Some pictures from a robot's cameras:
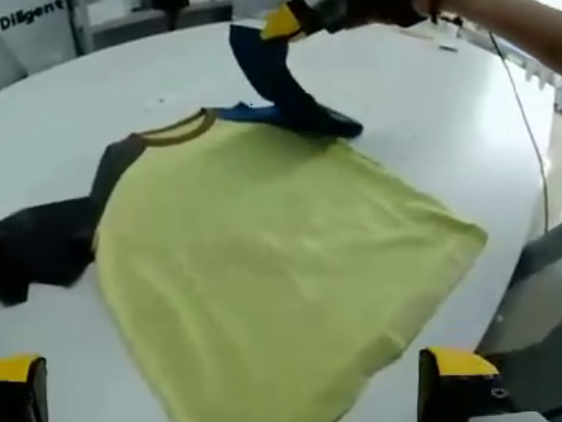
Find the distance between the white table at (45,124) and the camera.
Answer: 47.2 cm
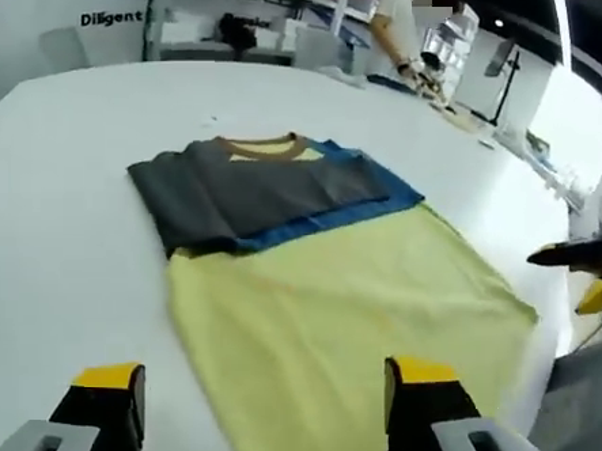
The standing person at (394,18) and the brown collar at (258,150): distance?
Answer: 155.5 cm
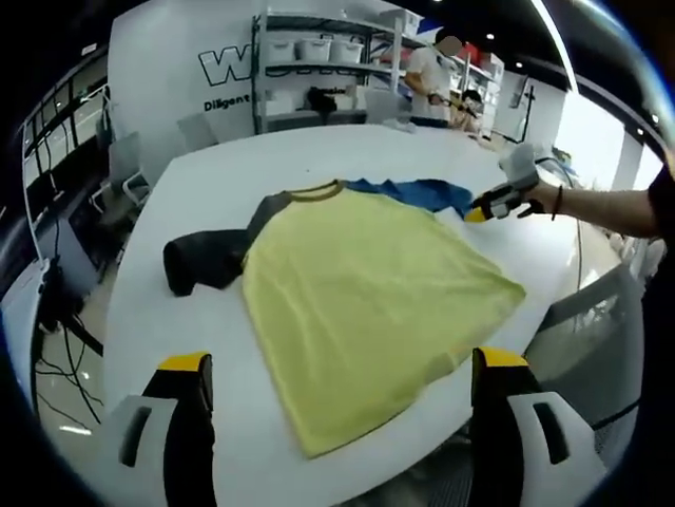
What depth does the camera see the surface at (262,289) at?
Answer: 26.7 cm
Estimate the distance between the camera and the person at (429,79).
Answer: 118.2 cm
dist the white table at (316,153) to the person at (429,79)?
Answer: 129.9 cm
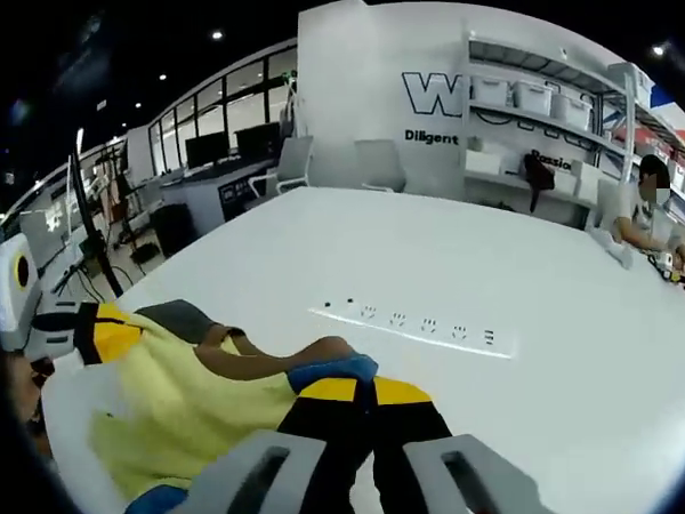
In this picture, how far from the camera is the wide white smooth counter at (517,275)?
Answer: 36.0 cm
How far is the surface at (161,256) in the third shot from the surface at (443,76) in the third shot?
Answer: 194.5 cm
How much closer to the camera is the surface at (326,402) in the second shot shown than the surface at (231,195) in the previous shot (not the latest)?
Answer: 30.3 cm
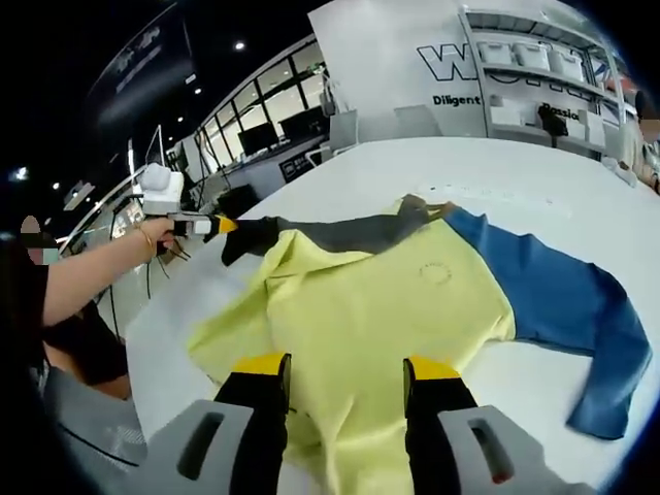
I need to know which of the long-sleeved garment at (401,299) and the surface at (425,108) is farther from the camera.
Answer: the surface at (425,108)
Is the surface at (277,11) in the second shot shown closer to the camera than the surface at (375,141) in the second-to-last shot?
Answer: no
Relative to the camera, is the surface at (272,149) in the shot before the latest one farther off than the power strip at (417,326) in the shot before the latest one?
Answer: yes
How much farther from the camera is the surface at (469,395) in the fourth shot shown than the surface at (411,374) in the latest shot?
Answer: 10.9 cm
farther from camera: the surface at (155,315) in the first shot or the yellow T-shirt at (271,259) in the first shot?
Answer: the yellow T-shirt at (271,259) in the first shot
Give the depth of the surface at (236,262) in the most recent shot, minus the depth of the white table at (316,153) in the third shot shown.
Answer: -31.8 cm
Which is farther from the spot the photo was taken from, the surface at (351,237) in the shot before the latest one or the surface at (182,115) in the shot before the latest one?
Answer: the surface at (182,115) in the shot before the latest one
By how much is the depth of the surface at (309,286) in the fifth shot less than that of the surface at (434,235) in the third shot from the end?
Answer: 12.4 cm
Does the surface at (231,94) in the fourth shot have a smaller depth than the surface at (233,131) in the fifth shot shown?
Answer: yes
